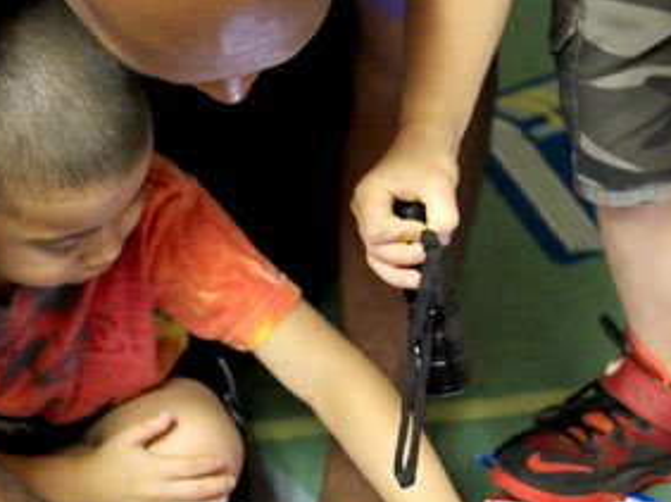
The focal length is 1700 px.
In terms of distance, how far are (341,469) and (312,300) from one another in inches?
8.2

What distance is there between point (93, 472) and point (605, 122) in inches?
18.0

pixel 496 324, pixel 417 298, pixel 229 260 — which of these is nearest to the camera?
pixel 417 298

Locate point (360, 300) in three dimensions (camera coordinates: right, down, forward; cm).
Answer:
(2, 4, 134)

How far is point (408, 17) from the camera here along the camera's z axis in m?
1.13

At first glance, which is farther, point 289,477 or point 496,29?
point 289,477

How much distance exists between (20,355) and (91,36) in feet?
0.98

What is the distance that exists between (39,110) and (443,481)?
40cm

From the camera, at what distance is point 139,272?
1226 mm

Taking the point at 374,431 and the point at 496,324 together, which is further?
the point at 496,324

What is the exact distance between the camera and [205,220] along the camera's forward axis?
1.22m

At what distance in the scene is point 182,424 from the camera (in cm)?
129

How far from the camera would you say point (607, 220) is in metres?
1.29

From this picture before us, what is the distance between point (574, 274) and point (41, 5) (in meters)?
0.63

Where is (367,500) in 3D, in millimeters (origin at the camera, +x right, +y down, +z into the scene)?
(24, 189, 1282)

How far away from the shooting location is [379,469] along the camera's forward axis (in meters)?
1.20

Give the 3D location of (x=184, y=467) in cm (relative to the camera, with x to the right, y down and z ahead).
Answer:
(-11, 16, 126)

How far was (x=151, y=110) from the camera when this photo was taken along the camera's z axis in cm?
118

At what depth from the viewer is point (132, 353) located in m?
1.27

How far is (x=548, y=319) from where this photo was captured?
1471mm

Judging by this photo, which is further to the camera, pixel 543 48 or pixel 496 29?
pixel 543 48

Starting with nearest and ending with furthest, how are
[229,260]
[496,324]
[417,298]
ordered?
1. [417,298]
2. [229,260]
3. [496,324]
